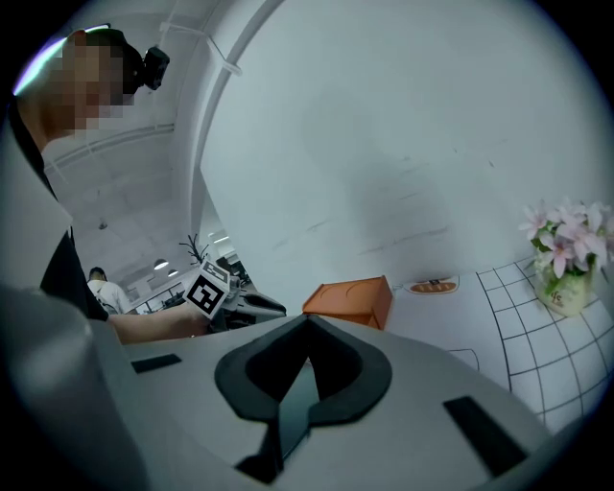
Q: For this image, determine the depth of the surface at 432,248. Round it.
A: 33 centimetres
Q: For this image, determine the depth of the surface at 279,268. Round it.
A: 87 centimetres
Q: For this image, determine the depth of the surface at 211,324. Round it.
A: 21 centimetres
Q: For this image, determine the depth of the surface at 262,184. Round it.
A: 67 centimetres
